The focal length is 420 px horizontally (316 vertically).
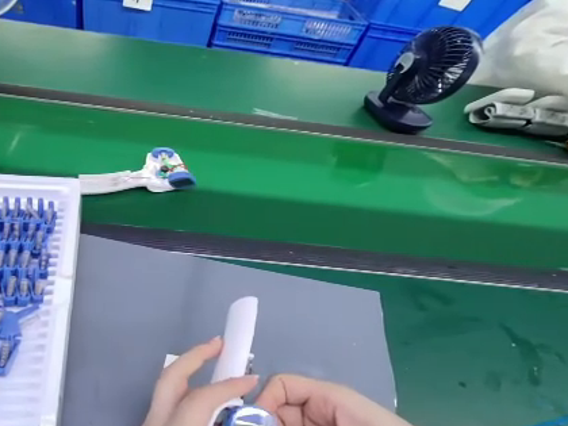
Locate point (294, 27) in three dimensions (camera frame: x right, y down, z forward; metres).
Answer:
(0.018, -1.032, 1.869)

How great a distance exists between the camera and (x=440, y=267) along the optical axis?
54.4 cm

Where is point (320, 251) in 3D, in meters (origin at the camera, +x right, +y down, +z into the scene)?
(0.034, 0.059, 0.499)

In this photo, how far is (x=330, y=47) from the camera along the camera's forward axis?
6.517ft

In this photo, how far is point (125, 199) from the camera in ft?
1.579

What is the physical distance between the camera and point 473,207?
1.482 meters

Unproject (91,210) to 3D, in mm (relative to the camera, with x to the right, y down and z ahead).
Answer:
(-225, -4, 452)

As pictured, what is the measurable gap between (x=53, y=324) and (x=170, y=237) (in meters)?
0.187

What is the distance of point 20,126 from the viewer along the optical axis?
755 millimetres

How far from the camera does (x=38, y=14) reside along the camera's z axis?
155.3cm

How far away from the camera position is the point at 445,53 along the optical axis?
734 millimetres

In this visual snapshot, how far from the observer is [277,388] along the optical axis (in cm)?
25.2

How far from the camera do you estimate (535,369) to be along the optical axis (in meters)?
0.484
